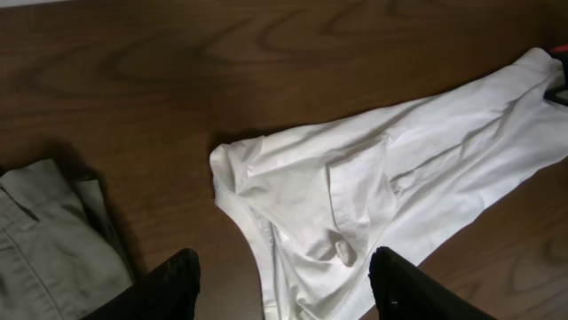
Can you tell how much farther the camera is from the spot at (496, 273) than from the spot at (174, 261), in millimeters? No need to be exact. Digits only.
337
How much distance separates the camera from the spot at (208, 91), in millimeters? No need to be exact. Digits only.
376
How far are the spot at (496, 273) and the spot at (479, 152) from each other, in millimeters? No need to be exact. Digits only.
183
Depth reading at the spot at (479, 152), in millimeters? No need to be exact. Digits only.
461
